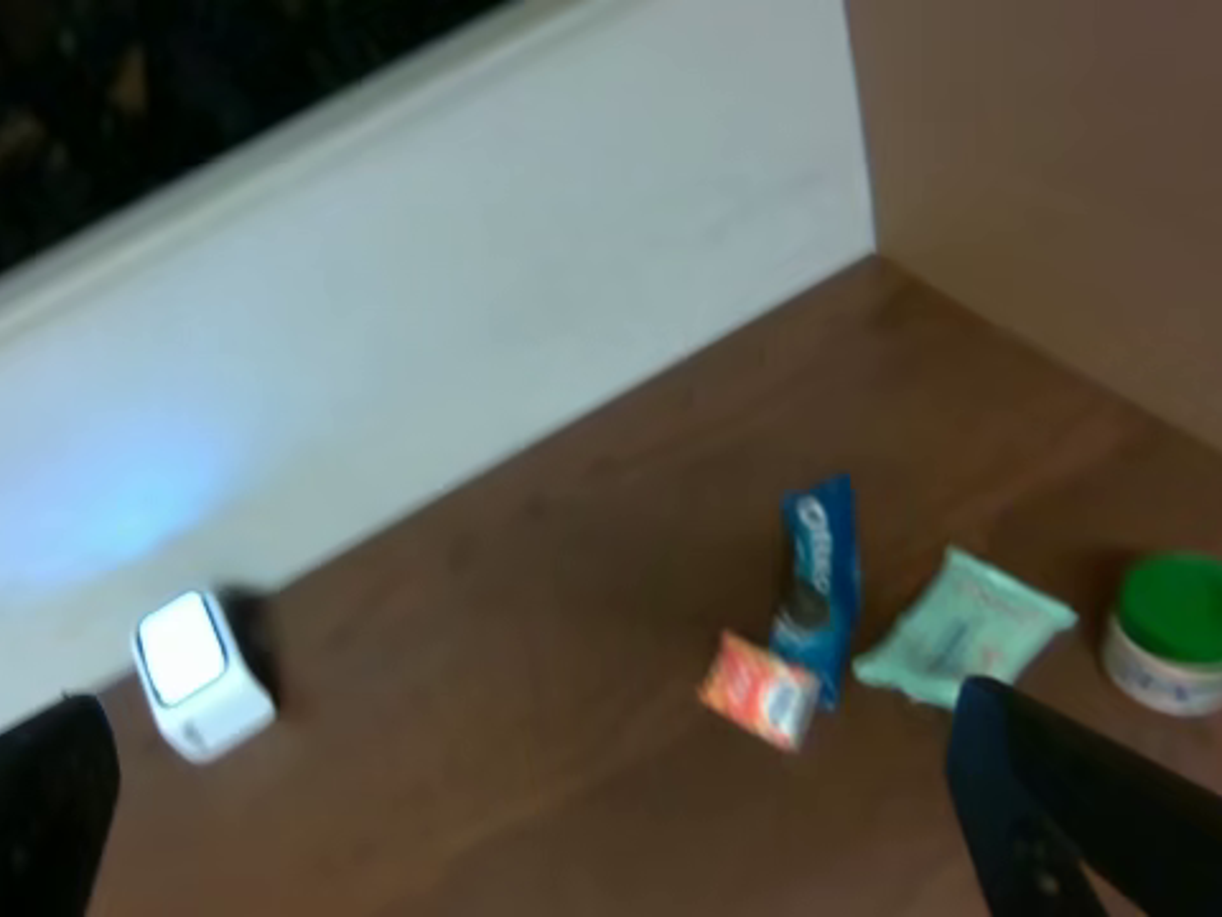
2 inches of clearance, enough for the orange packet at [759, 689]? No
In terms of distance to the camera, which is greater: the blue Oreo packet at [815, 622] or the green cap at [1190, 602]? The blue Oreo packet
